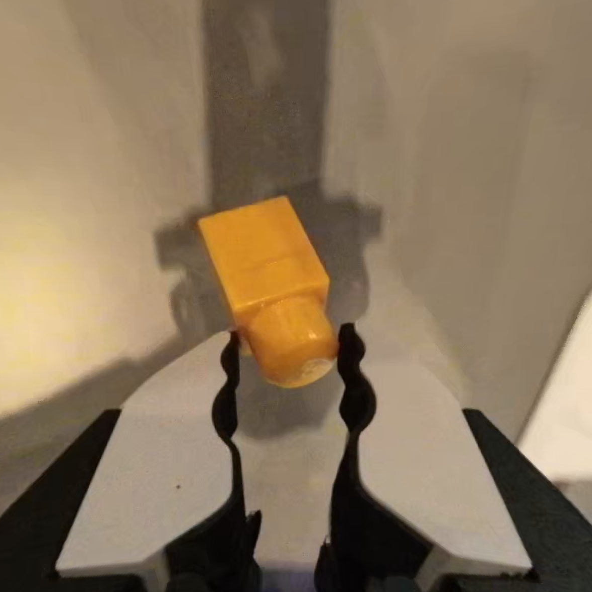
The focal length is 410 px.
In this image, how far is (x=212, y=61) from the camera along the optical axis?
0.574ft

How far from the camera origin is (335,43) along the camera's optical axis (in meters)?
0.19

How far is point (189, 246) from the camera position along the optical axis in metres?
0.18

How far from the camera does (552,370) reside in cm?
28.6

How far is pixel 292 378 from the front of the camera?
0.12 metres

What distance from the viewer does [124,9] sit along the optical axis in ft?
0.53

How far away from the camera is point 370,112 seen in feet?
0.66

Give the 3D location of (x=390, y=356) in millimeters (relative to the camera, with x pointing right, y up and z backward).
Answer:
(25, -18, -108)

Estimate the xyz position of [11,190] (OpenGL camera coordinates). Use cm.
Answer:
(-10.4, 3.5, -15.8)

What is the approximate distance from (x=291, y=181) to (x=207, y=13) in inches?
2.53

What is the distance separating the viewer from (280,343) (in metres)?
0.12

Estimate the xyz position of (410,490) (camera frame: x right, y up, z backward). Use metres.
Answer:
(0.020, -0.035, -0.067)

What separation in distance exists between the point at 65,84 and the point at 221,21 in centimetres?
6.1

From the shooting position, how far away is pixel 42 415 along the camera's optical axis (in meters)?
0.18
